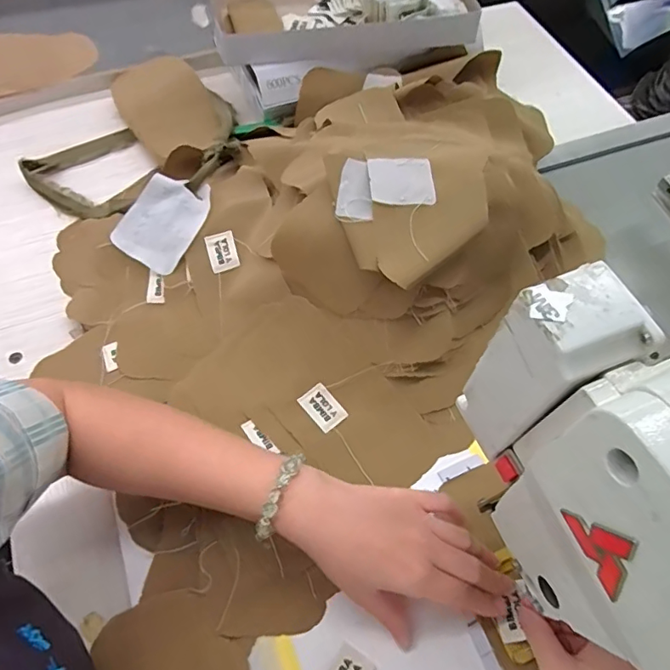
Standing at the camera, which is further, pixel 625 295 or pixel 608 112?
pixel 608 112

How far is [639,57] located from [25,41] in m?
1.178

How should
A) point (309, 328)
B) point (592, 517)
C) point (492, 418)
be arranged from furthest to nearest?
point (309, 328), point (492, 418), point (592, 517)

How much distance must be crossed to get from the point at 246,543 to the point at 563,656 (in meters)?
0.223

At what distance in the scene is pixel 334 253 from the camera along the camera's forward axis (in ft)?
1.417

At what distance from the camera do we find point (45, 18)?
0.891m

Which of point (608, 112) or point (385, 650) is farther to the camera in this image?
point (608, 112)

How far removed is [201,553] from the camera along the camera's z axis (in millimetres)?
381

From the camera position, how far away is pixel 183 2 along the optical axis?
95.1 cm

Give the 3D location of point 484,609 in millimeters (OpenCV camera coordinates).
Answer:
(105, 192, 359)

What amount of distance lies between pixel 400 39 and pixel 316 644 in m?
0.647

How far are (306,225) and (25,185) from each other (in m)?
0.379

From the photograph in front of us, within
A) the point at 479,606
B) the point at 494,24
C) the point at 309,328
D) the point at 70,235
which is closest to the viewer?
the point at 479,606

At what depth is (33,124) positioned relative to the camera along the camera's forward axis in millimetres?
651

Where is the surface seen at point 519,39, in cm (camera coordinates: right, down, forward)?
(28.0, -44.7, 77.6)

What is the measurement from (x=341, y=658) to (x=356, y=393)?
0.199 meters

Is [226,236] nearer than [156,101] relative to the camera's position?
Yes

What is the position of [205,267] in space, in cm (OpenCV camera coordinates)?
(-12.7, -6.6, 50.4)

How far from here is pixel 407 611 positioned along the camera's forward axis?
35.5 centimetres

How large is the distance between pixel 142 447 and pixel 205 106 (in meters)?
0.466

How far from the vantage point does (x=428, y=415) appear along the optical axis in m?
0.451

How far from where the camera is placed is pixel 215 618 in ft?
1.210

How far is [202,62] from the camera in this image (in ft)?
2.331
